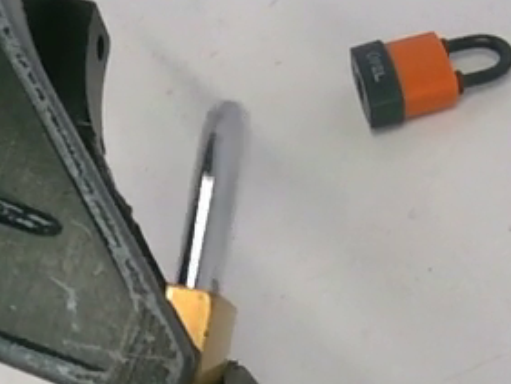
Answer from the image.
**What is the true length of the padlock seen at (404, 79), not its size in pixels?**
76 mm.

